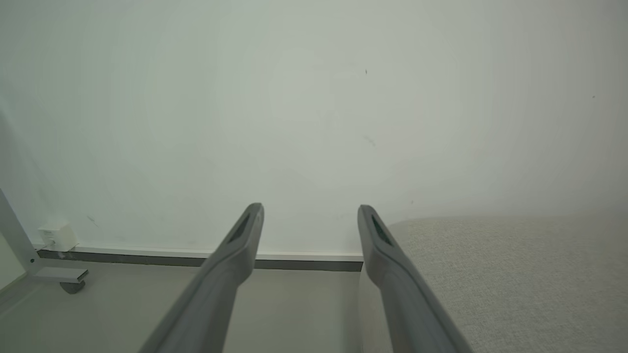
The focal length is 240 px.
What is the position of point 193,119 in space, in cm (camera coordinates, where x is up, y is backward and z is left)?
(20.0, -61.9, 31.1)

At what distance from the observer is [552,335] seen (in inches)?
8.39

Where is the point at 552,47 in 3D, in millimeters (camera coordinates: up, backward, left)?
(326, -488, -526)

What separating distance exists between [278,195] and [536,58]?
700mm

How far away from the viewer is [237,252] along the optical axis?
0.081 meters

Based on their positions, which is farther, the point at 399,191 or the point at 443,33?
the point at 399,191

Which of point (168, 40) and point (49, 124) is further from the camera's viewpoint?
point (49, 124)

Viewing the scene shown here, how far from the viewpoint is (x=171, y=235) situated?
2.582ft

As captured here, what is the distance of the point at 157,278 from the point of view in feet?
2.576

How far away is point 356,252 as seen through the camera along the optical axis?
2.533 feet

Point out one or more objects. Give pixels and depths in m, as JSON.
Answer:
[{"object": "grey seat", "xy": [514, 274], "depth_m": 0.283}]

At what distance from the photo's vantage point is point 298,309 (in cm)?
67.7

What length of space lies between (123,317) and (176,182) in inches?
16.00

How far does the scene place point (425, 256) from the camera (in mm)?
351

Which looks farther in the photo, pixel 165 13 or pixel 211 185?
pixel 211 185

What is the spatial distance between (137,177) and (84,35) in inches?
14.67

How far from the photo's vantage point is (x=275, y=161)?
2.146 feet

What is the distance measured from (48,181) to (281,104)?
2.641 ft
